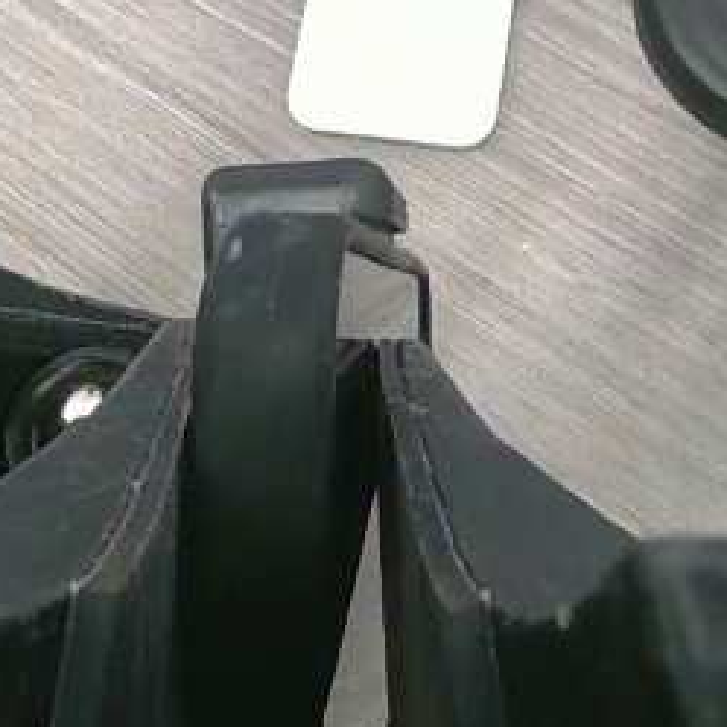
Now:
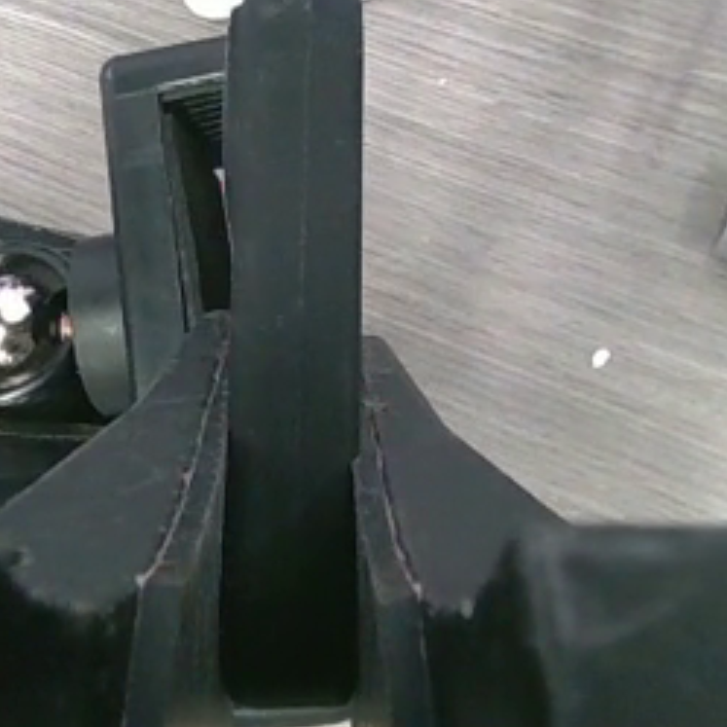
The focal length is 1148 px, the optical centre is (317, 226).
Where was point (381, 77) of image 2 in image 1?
[466, 227]
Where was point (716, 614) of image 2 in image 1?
on the gripper
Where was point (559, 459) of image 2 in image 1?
hidden
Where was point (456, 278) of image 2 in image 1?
hidden
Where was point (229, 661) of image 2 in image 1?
on the gripper
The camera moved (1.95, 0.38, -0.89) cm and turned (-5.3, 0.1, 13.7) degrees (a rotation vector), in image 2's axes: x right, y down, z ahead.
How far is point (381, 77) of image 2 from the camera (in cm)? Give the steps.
Same point in image 1: (466, 227)
Lens distortion: small
Corrected for the turn = (466, 227) rotated by (5.3, -0.1, -13.7) degrees = (448, 86)
Disparity in x = 448 − 381 = 67 px
Pixels from centre = 448 − 317 = 131 px
Depth = (focal length × move right − pixels from centre × move ahead) ÷ disparity = (1148 × 1.95 − 131 × (-0.89)) ÷ 67 = (2238.6 − (-116.59)) ÷ 67 = 2355.19 ÷ 67 = 35.2 cm
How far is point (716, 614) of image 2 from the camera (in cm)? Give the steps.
Same point in image 1: it moves with the camera, so can't triangulate
Depth by eye ≈ 3.2 cm
